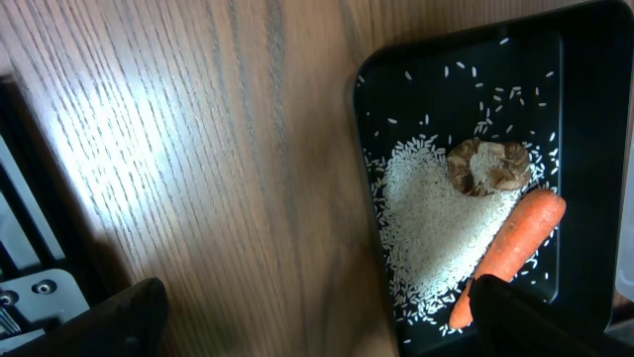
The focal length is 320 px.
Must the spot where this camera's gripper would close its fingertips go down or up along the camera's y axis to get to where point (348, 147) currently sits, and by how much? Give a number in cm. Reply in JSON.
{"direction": "up", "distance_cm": 5.6}

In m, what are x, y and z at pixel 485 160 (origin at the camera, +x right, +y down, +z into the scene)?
(0.115, -0.013, 0.222)

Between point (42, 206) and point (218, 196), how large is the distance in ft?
0.31

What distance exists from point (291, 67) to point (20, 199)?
0.17 metres

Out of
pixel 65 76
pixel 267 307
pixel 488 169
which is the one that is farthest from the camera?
pixel 267 307

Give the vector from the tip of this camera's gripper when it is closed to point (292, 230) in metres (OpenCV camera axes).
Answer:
(-0.018, 0.003, 0.137)

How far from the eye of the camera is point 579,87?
231mm

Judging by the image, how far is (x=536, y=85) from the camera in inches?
9.30

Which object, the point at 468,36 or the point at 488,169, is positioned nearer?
the point at 468,36

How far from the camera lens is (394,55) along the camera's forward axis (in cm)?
20.8

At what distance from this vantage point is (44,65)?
0.575 ft

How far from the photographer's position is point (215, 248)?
22.4 cm

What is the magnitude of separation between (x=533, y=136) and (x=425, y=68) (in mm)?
108

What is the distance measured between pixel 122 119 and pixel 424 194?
0.680 ft

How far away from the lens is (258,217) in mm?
224

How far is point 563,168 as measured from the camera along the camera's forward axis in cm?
26.0

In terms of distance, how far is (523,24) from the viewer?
202 mm

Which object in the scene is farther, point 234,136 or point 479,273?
point 479,273

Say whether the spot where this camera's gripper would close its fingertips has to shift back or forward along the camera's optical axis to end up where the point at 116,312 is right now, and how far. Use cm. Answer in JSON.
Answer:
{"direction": "back", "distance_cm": 2.4}

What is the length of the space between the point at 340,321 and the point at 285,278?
0.06 meters

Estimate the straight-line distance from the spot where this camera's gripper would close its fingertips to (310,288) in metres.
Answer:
0.16

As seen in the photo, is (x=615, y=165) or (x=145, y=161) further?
(x=615, y=165)

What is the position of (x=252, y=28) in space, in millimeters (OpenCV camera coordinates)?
(-40, -90, 191)

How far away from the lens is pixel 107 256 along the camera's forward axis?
0.21 metres

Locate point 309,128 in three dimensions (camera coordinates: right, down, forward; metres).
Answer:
(-0.007, -0.034, 0.214)

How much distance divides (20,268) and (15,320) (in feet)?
0.10

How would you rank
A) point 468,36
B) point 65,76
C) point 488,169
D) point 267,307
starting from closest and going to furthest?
point 65,76 → point 468,36 → point 488,169 → point 267,307
